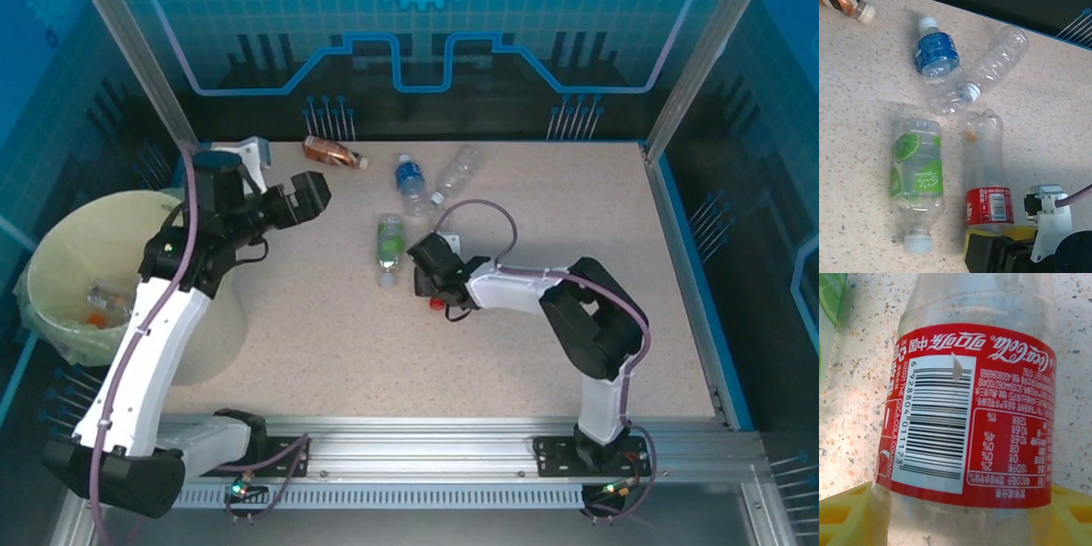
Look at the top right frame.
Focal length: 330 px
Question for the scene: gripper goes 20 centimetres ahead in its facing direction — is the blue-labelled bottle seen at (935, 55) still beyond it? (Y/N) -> Y.
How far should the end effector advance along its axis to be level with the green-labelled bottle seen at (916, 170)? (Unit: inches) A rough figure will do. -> 9
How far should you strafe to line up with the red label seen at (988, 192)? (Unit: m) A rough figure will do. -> right 0.05
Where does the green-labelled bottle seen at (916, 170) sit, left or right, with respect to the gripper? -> left
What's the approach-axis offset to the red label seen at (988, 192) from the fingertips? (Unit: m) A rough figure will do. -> 0.26
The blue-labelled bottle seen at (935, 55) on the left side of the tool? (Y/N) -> Y.
